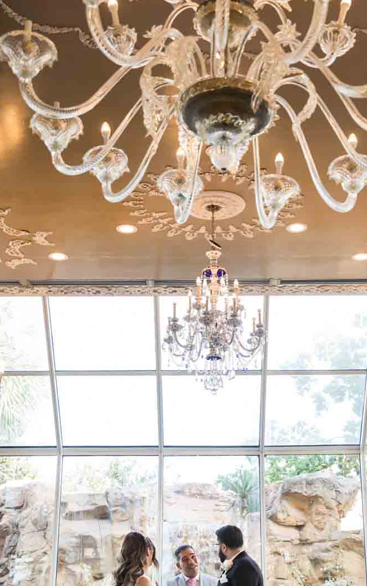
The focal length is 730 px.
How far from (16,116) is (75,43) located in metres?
0.80

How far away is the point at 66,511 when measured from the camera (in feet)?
28.4

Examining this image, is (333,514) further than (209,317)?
Yes

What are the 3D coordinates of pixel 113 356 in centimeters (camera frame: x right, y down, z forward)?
(-84, 77, 875)

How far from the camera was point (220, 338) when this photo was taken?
18.4ft

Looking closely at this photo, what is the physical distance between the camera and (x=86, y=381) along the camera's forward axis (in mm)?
8806

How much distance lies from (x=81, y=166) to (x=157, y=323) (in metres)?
5.73

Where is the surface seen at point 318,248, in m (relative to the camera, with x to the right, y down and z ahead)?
(1.20, -0.40, 6.49)

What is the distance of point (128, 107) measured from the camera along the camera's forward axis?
14.4 ft

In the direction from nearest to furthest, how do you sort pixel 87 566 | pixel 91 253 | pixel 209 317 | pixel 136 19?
pixel 136 19 < pixel 209 317 < pixel 91 253 < pixel 87 566

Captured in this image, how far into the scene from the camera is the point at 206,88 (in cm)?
256

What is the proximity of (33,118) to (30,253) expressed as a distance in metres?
4.03

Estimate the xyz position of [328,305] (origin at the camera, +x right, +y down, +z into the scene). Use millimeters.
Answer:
(1738, 151, 8684)

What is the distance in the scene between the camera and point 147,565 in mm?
4976

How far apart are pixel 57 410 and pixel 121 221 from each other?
3598mm

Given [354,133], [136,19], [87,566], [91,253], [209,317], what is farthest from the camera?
[87,566]

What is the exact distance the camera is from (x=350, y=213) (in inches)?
225

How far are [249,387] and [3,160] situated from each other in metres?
4.84

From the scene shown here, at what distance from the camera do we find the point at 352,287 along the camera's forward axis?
7571mm

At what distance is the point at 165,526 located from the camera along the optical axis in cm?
854

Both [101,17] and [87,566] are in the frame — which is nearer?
[101,17]

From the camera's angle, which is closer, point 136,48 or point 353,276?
point 136,48

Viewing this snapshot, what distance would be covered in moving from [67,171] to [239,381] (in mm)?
6198
